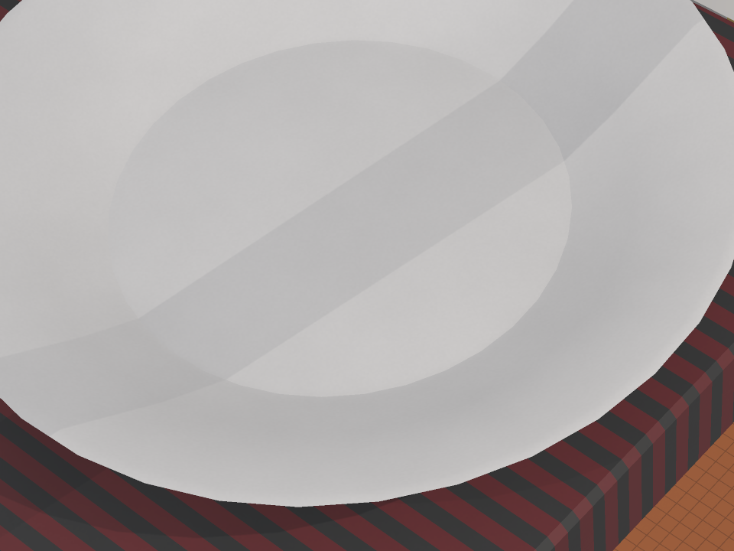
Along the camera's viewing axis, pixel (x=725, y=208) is 61 centimeters out.
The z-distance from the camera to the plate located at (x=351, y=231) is 63 centimeters.
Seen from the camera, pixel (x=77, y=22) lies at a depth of 67 centimeters.
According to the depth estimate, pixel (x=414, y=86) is 66 centimeters from the camera.
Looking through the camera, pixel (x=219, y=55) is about 67 centimeters away.
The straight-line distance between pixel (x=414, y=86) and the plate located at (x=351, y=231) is 5 centimeters.
